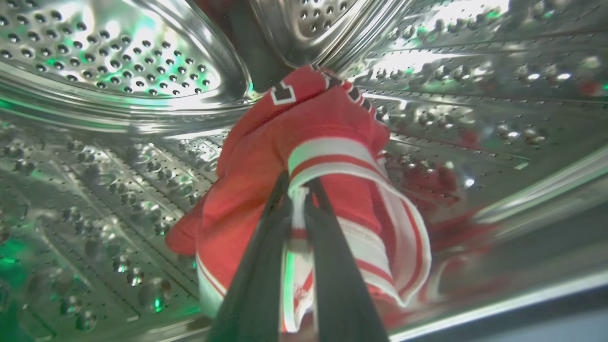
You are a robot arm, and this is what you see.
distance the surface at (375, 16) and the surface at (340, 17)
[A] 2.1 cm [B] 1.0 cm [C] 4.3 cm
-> C
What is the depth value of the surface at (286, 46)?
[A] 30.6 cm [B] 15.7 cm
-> A
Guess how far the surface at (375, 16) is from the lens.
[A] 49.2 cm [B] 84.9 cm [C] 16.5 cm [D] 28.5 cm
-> D
